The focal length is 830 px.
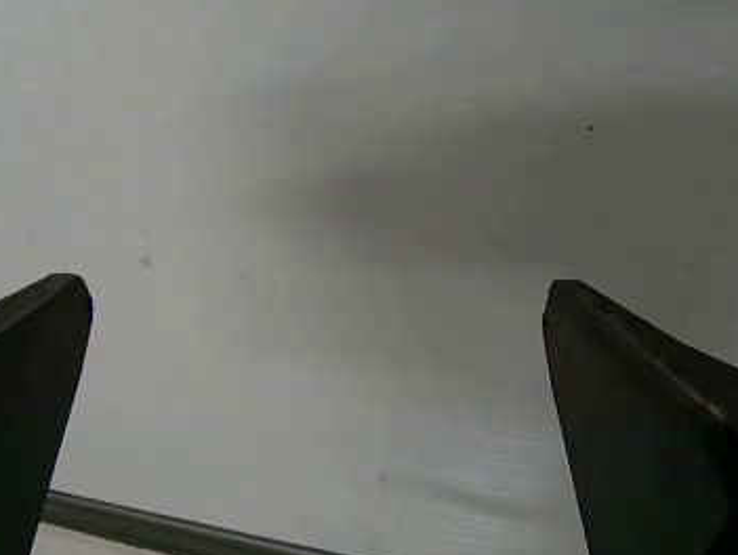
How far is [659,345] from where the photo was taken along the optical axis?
0.11 meters

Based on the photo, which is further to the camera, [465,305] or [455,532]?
[455,532]

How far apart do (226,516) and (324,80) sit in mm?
214

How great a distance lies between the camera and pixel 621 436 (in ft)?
0.37

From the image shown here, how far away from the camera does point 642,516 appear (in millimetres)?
106

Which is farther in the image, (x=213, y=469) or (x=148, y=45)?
(x=213, y=469)

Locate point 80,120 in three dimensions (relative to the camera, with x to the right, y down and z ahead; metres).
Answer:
(-0.085, -0.046, 0.237)

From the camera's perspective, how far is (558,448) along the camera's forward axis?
0.23 m

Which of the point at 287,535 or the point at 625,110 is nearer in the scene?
the point at 625,110

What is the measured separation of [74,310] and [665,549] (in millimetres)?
101

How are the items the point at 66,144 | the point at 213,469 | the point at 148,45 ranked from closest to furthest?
the point at 148,45, the point at 66,144, the point at 213,469

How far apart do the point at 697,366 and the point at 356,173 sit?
11.8 centimetres

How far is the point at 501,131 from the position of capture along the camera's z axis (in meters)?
0.18

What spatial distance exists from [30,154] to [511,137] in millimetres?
160

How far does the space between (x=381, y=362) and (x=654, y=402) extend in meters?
0.15

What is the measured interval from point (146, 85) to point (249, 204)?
0.04 meters

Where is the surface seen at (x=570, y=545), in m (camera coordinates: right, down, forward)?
(0.061, 0.080, 0.258)

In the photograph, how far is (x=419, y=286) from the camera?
0.22 meters

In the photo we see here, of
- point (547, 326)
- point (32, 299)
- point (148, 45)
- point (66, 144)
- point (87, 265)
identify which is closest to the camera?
point (32, 299)

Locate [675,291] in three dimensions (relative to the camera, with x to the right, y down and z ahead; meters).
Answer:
(0.068, 0.003, 0.187)

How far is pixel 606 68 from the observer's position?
6.38 inches

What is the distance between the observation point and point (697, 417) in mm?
89

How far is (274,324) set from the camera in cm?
25.5
